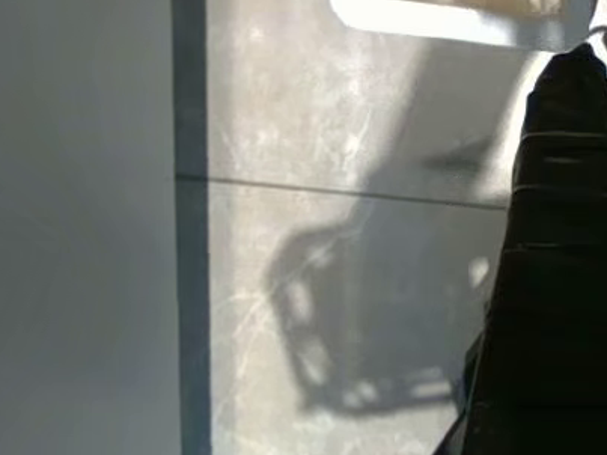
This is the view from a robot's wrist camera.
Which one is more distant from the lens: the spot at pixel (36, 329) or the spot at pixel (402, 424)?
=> the spot at pixel (402, 424)
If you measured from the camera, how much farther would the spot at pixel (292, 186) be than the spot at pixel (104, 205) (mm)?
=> about 195 millimeters
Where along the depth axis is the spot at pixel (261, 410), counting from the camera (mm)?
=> about 1065 millimeters
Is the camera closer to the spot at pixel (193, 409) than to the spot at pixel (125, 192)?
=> no
